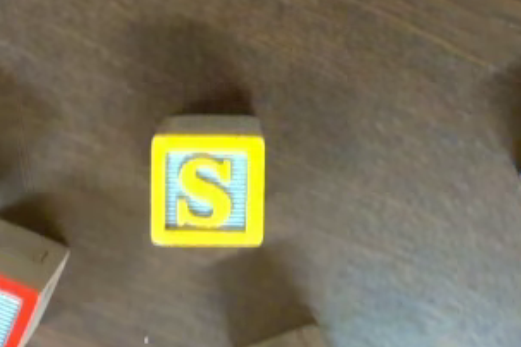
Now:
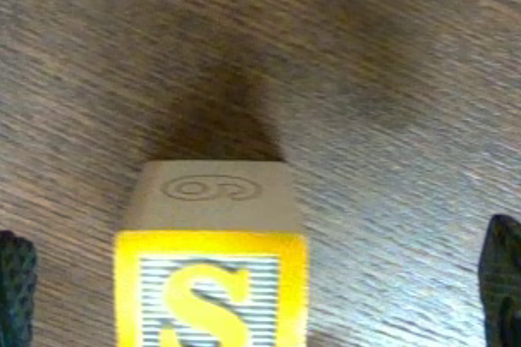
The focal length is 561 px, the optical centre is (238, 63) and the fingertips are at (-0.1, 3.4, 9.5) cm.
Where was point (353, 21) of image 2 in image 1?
[297, 26]
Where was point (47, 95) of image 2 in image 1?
[102, 73]
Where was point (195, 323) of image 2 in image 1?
[198, 196]
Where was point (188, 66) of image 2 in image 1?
[193, 54]
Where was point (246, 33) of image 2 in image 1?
[230, 33]
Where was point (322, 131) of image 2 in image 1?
[280, 96]
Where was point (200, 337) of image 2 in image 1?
[201, 205]
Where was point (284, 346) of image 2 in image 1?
[251, 212]
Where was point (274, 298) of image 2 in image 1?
[245, 179]
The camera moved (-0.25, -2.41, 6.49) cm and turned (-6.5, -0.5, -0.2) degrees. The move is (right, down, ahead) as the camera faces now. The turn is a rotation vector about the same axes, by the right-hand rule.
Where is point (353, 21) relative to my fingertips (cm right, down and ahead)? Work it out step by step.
Same point in image 1: (297, 26)
Lens distortion: small
Without the rotation = (297, 26) rotated by (6.5, 0.5, 0.2) degrees = (303, -39)
Disparity in y = -39 - 21 = -60 px
Pixels from centre = -39 - 63 = -102 px
Depth = (focal length * move down - pixels from centre * move ahead) / disparity = (561 * (-2.41) - (-102) * 6.49) / (-60) = (-1352.01 - (-661.98)) / (-60) = -690.03 / (-60) = 11.5 cm
Right of the camera = (x - centre x) * depth / focal length = (353 - 238) * 11.5 / 561 = 2.4 cm
Down from the camera = (y - centre y) * depth / focal length = (21 - 63) * 11.5 / 561 = -0.9 cm
From the fingertips = (right, down, depth) - fingertips = (2.4, -0.9, 11.5) - (-0.1, 3.4, 9.5) = (2.5, -4.3, 2.0) cm
If I closed now, would that point be between the fingertips? no
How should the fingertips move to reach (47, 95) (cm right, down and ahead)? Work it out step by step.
Same point in image 1: (102, 73)
Lens distortion: small
Without the rotation = (102, 73) rotated by (6.5, 0.5, 0.2) degrees = (107, 9)
Disparity in y = 9 - 95 = -86 px
Pixels from centre = 9 - 63 = -54 px
Depth = (focal length * move down - pixels from centre * move ahead) / disparity = (561 * (-2.41) - (-54) * 6.49) / (-86) = (-1352.01 - (-350.46)) / (-86) = -1001.55 / (-86) = 11.6 cm
Right of the camera = (x - centre x) * depth / focal length = (47 - 238) * 11.6 / 561 = -3.9 cm
Down from the camera = (y - centre y) * depth / focal length = (95 - 63) * 11.6 / 561 = 0.7 cm
From the fingertips = (right, down, depth) - fingertips = (-3.9, 0.7, 11.6) - (-0.1, 3.4, 9.5) = (-3.8, -2.7, 2.1) cm
If I closed now, would that point be between the fingertips? no
